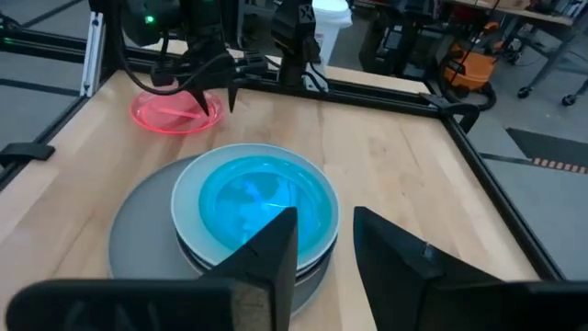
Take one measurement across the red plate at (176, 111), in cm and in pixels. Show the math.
True size ≈ 15.3 cm
Opposite edges: (130, 113), (223, 113)
Size in pixels = 223 − 130 = 93 px
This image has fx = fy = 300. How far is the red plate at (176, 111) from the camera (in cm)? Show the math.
Depth = focal length × true size ÷ size in pixels = 300 × 15.3 ÷ 93 = 49.4 cm
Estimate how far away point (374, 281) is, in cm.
8.4
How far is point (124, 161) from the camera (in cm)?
42.2
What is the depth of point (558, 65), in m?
2.916
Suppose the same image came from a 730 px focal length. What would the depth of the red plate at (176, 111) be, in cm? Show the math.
Depth = focal length × true size ÷ size in pixels = 730 × 15.3 ÷ 93 = 120.1 cm
